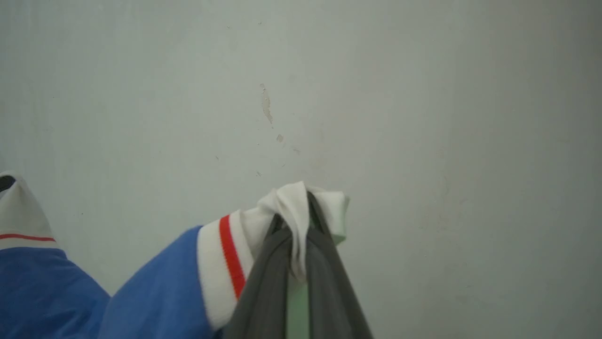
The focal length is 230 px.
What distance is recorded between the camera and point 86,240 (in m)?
0.846

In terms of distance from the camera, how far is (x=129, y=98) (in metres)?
0.667

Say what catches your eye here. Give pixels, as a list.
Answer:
- bunched cuff [211,269]

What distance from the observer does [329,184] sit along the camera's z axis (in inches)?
19.26

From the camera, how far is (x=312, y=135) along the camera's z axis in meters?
0.500

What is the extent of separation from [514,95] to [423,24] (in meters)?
0.200

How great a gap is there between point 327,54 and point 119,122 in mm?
647

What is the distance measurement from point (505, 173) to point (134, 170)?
90.3cm

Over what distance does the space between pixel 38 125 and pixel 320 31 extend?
1.127 m

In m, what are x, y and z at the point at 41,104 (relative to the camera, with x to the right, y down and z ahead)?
(-0.970, -0.238, 0.834)

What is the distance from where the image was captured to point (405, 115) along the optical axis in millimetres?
437

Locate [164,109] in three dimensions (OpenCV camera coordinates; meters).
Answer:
(-0.361, -0.157, 0.627)

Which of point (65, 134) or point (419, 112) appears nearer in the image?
point (419, 112)

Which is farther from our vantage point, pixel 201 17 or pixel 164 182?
pixel 164 182

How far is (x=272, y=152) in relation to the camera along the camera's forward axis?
1.751 ft

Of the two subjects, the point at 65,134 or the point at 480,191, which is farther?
the point at 65,134

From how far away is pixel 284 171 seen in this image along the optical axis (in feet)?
1.723

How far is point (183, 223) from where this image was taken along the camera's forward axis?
64.9cm
